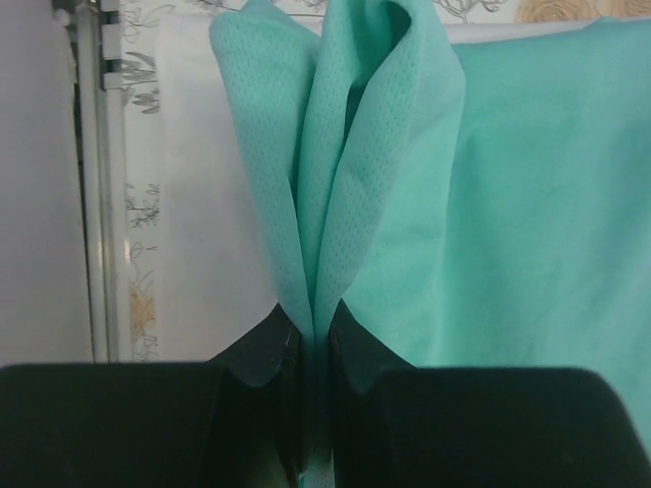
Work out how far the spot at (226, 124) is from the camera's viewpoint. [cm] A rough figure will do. 21 cm.
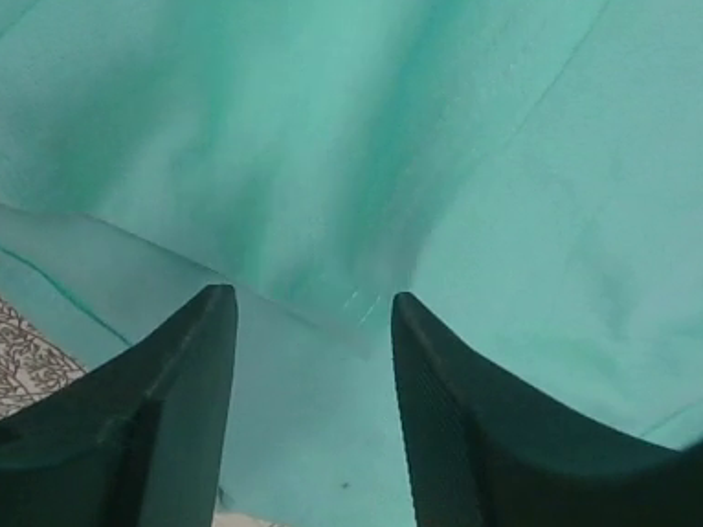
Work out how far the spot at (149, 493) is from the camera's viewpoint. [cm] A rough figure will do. 8 cm.
